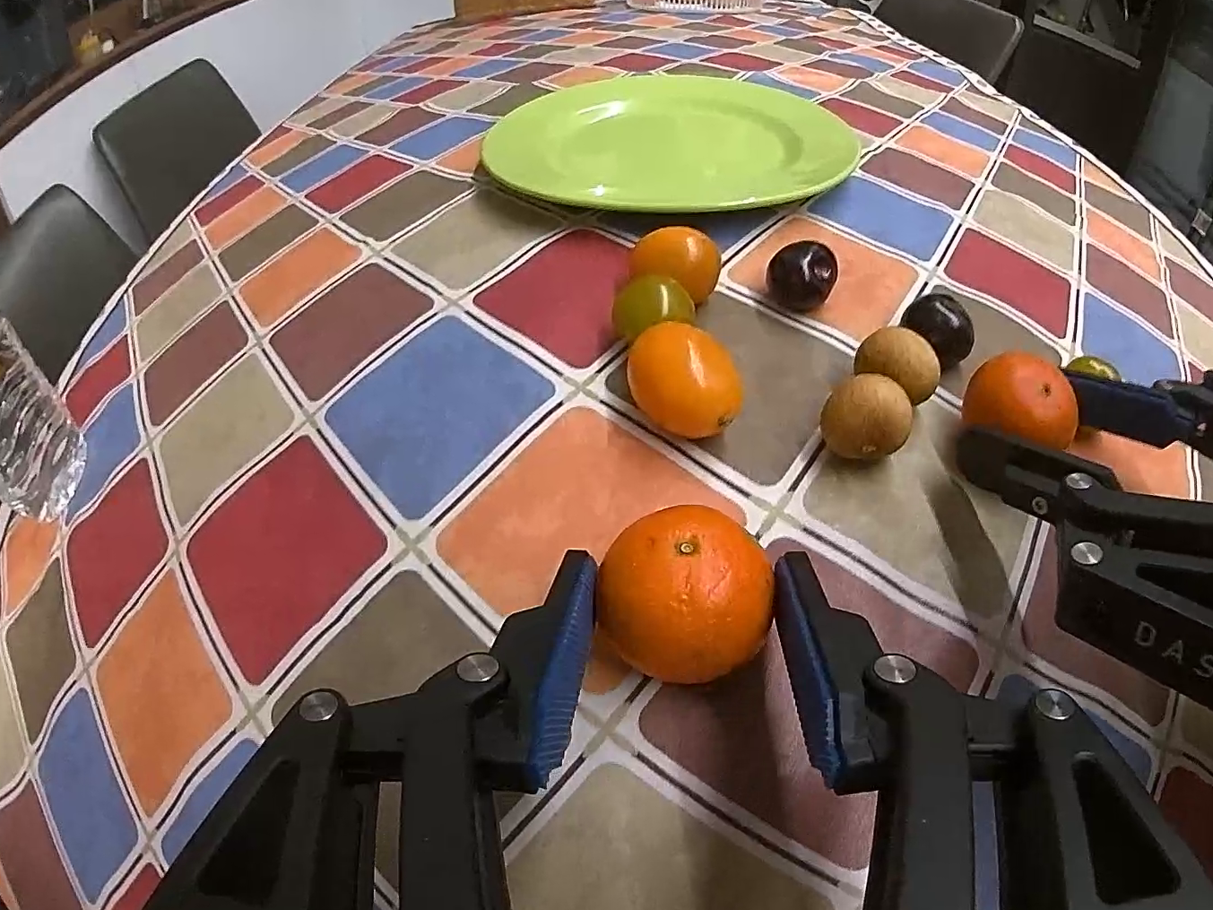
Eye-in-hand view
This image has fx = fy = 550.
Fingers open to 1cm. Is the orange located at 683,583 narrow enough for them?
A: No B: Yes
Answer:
A
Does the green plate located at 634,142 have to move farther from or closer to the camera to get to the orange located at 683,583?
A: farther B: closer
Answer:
B
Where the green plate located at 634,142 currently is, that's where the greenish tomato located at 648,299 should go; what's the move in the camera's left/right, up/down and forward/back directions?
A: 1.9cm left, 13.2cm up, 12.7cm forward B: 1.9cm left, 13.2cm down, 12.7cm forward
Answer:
A
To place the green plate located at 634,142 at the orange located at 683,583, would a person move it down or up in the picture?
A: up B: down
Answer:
B
